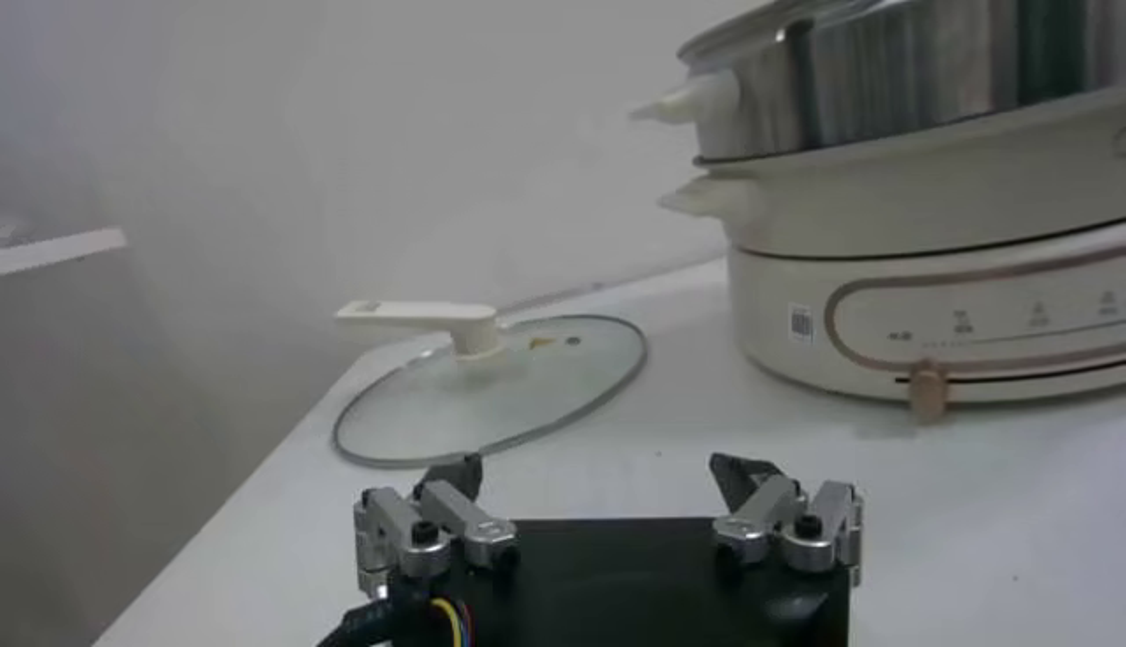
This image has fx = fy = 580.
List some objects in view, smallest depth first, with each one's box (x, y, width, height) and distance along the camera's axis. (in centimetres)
- white electric cooker: [637, 0, 489, 418], 26.4 cm
- metal steamer pot: [679, 0, 447, 164], 27.3 cm
- glass pot lid: [333, 306, 314, 162], 49.5 cm

